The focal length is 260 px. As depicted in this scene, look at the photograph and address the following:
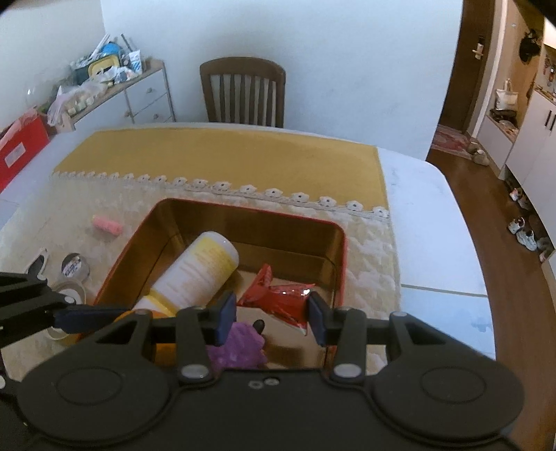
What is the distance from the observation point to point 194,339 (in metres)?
0.072

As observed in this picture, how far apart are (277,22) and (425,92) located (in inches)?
26.98

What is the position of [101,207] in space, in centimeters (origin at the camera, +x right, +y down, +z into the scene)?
(-26.2, -4.6, 33.2)

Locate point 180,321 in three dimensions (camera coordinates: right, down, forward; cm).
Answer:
(-3.2, 2.9, 8.3)

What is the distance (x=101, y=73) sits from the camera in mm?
722

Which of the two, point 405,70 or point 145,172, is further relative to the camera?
point 405,70

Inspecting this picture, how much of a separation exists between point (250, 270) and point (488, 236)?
174.7 centimetres

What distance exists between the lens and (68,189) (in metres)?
0.372

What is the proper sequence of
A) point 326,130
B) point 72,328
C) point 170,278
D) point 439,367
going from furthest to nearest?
1. point 326,130
2. point 170,278
3. point 72,328
4. point 439,367

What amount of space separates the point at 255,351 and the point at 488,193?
7.535 feet

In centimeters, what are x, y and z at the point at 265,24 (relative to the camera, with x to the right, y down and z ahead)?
(-3.1, -86.0, 77.6)

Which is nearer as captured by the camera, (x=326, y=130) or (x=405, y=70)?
(x=405, y=70)

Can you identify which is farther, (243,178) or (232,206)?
(243,178)

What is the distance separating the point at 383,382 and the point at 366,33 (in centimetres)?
112.1

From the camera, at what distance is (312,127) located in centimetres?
111.4

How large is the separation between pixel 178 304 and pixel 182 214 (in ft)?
0.337

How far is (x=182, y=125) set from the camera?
0.485 m

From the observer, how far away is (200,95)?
1080mm

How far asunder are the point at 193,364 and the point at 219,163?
0.365 meters

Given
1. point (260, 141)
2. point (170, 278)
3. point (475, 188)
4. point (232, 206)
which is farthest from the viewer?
point (475, 188)

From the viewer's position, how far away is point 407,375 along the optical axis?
0.050 meters

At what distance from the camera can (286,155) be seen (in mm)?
396

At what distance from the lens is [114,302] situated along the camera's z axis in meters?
0.189
